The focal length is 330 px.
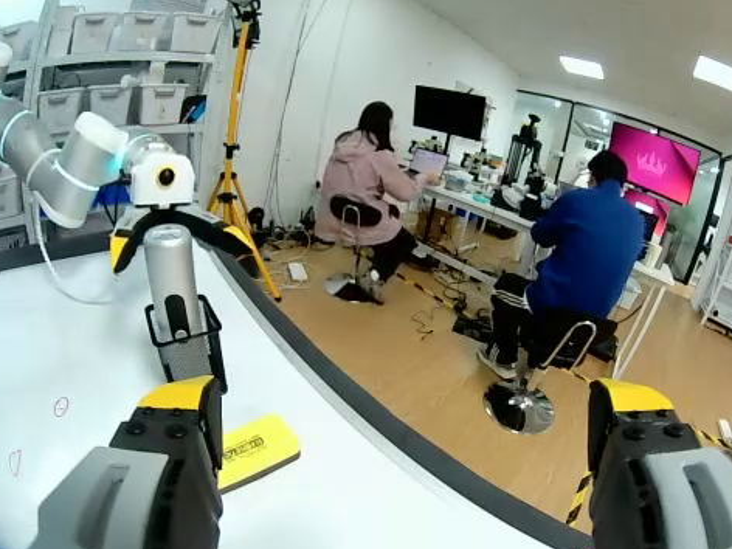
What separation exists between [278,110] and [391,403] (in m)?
2.38

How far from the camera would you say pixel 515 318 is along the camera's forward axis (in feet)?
4.28

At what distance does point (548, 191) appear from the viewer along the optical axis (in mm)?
1811

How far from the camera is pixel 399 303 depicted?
85.08 inches

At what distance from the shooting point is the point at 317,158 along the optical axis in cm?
291.1

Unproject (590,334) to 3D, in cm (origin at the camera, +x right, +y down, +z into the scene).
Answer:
(76.5, 22.8, 93.0)

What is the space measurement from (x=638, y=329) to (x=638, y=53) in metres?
2.97

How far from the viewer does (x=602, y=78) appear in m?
3.12

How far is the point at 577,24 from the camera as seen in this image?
6.776 feet

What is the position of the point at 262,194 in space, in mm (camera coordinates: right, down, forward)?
(-913, -675, 2701)

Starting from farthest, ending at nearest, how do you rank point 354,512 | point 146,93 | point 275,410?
point 146,93
point 275,410
point 354,512

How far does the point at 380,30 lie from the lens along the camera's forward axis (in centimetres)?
266.2

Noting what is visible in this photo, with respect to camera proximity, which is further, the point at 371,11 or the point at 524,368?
the point at 371,11

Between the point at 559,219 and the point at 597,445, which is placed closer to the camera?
the point at 597,445

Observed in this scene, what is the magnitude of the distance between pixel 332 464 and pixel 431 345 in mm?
1570

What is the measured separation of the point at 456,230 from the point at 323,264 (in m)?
1.56

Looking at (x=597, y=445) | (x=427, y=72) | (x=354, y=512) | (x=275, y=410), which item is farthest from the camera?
(x=427, y=72)

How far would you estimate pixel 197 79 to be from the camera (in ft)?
5.74

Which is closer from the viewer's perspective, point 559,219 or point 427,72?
point 559,219

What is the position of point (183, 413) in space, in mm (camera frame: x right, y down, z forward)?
(-52, 40, 76)

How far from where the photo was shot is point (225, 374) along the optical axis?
0.38 meters

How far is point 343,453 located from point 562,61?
4973 mm

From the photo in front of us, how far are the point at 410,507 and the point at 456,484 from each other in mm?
59
